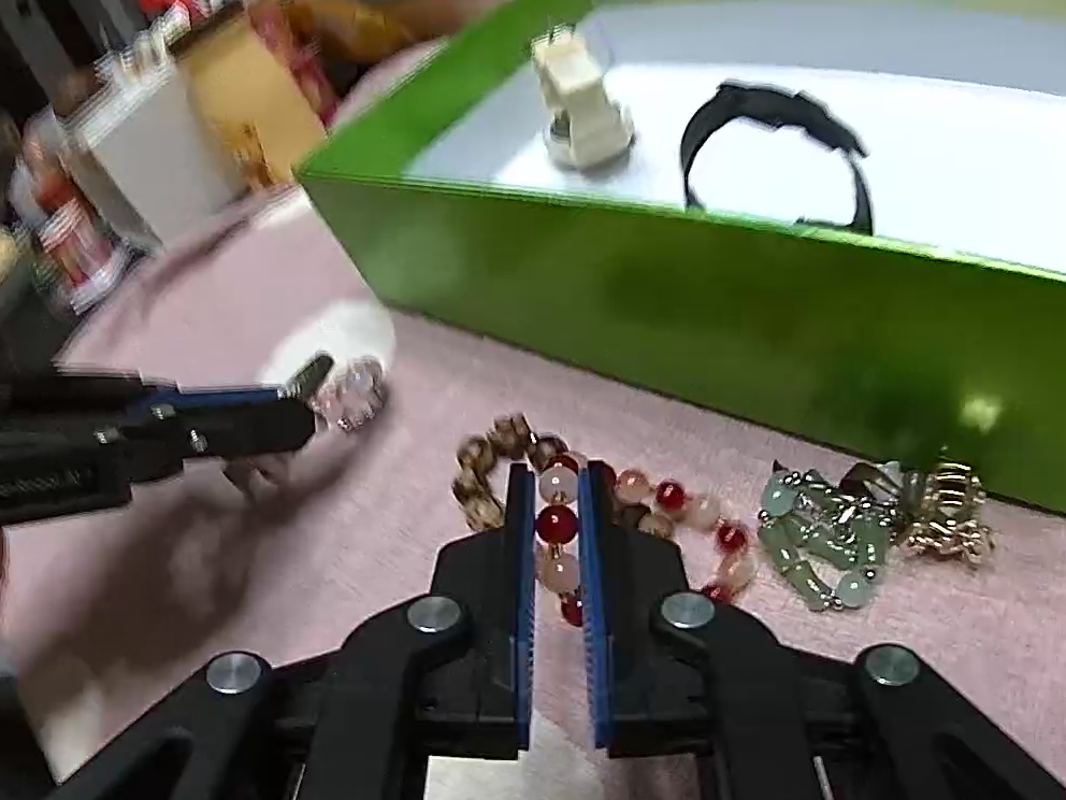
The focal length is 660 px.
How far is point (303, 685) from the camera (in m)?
0.067
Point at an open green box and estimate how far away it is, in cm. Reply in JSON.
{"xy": [786, 305], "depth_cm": 13.2}
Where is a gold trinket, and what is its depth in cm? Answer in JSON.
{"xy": [947, 515], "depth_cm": 12.4}
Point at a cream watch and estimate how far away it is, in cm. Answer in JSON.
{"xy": [587, 112], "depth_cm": 26.2}
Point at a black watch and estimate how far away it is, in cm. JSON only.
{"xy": [775, 155], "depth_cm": 25.7}
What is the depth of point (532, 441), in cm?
19.6
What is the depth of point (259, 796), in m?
0.051
